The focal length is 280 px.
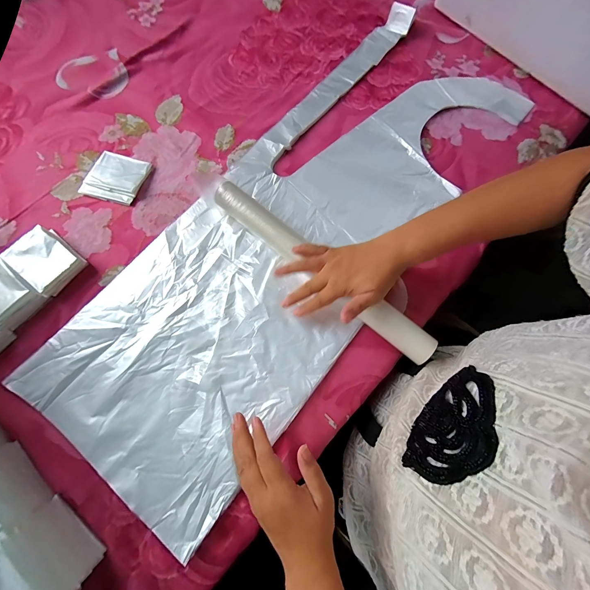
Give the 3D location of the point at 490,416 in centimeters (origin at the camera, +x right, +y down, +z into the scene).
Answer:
(15.0, 9.2, 21.5)

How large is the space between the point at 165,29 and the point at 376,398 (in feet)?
2.466

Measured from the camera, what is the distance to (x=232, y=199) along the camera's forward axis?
39.5cm

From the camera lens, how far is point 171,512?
13.17 inches

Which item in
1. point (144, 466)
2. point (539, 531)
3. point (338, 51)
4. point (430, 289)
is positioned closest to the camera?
point (539, 531)

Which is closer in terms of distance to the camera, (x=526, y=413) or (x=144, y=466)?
(x=526, y=413)

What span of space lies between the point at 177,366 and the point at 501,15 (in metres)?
0.762

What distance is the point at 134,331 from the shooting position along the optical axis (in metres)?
0.387

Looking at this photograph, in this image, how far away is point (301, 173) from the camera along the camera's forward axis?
0.441 meters

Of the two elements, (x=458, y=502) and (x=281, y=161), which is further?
(x=281, y=161)

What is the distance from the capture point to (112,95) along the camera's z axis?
48.6 centimetres

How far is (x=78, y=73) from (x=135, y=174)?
0.244 meters

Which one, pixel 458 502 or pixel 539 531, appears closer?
pixel 539 531

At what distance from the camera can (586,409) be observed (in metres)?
0.173

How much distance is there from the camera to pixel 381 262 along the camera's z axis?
0.325 metres

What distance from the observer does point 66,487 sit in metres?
0.343

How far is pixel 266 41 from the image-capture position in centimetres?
51.2

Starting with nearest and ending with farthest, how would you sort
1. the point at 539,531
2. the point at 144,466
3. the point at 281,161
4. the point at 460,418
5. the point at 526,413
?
the point at 539,531, the point at 526,413, the point at 460,418, the point at 144,466, the point at 281,161

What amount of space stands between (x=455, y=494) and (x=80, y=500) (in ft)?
1.311

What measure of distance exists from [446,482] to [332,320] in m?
0.215

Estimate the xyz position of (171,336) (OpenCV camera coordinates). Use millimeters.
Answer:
(-165, 54, 381)

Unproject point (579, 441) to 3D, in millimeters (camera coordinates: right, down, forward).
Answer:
(161, 82, 157)

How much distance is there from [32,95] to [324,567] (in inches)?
30.90
